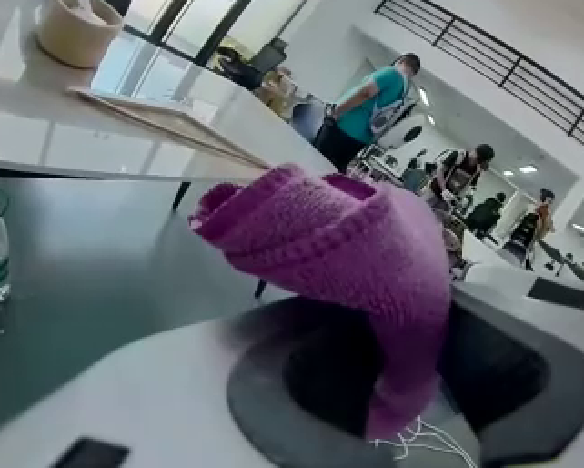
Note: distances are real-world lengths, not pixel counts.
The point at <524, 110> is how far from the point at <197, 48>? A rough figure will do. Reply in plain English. The point at <197, 48> and the point at <524, 110> sit about 548 cm from each other.
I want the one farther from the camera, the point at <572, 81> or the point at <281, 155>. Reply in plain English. Measured from the camera, the farther of the point at <572, 81> and the point at <281, 155> is the point at <572, 81>.
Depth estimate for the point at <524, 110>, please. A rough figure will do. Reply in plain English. In this image, the depth of the point at <524, 110> is roughly 314 cm.
